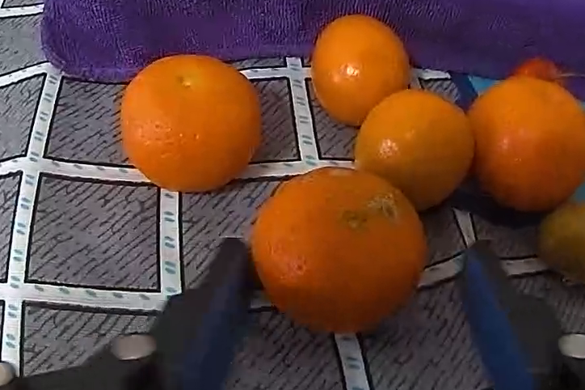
the rough orange at (339, 243) width (real): 3.8 centimetres
